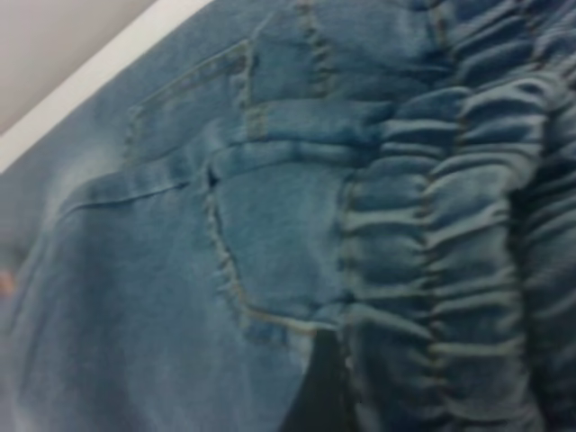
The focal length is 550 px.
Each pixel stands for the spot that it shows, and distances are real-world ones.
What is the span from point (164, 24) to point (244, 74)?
96 mm

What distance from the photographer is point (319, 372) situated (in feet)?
0.343

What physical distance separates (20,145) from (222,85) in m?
0.288

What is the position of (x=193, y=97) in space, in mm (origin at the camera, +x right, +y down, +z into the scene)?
(-42, -57, 255)

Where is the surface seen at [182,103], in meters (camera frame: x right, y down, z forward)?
(-0.048, -0.056, 0.262)

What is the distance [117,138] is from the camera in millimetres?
304

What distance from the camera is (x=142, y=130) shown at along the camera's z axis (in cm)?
28.5

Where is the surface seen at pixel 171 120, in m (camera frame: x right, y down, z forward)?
(-0.054, -0.049, 0.267)

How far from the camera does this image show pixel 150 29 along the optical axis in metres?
0.311

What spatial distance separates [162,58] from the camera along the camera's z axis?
281mm

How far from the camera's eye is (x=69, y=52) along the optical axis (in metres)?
0.406

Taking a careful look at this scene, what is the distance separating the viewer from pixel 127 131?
296 mm

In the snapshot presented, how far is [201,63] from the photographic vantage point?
0.831 feet

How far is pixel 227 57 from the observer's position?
0.784 ft

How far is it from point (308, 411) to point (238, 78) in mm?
170

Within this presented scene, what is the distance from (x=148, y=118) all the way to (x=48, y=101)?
7.03 inches
